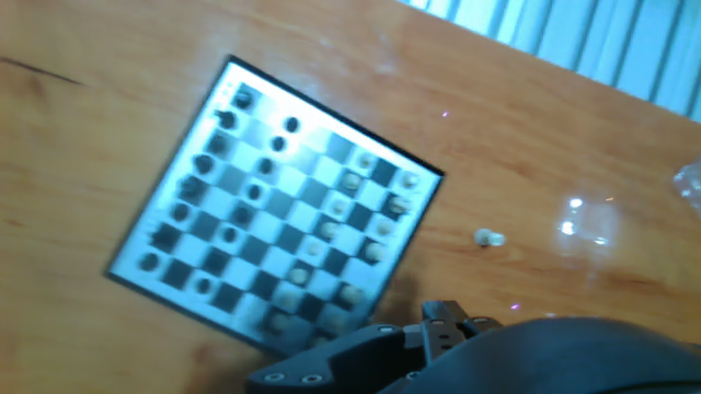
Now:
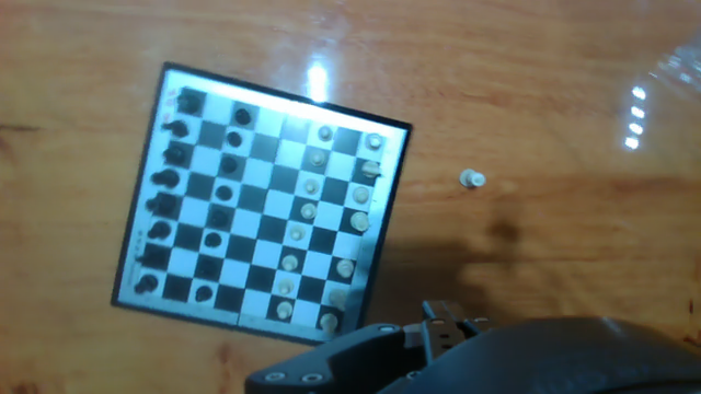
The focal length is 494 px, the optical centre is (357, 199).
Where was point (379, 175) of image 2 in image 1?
[406, 213]
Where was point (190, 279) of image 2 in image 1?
[193, 268]
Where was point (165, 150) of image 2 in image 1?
[208, 136]
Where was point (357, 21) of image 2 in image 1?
[416, 67]
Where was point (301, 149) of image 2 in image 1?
[338, 169]
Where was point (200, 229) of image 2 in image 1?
[219, 221]
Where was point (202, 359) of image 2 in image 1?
[179, 355]
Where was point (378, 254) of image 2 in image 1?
[384, 289]
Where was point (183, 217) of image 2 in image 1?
[205, 205]
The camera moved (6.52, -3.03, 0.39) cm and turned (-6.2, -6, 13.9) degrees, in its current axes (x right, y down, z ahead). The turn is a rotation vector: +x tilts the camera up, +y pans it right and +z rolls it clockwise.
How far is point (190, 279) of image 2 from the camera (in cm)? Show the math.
Match in image 1: (193, 268)
Lens distortion: small
Corrected for the turn = (193, 268) rotated by (6.2, 6, -13.9) degrees = (264, 243)
Shift in x = 264 - 190 = 74 px
Pixels from centre = 264 - 357 = -93 px
Depth = (focal length · move right - pixels from centre · move ahead) / shift = (494 · 6.52 - (-93) · 0.39) / 74 = (3220.88 - (-36.27)) / 74 = 3257.15 / 74 = 44.0 cm
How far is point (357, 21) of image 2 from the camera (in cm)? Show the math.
Match in image 1: (416, 67)
Lens distortion: small
Corrected for the turn = (416, 67) rotated by (6.2, 6, -13.9) degrees = (430, -12)
Shift in x = 430 - 357 = 73 px
Pixels from centre = 430 - 357 = 73 px
Depth = (focal length · move right - pixels from centre · move ahead) / shift = (494 · 6.52 - 73 · 0.39) / 73 = (3220.88 - 28.47) / 73 = 3192.41 / 73 = 43.7 cm
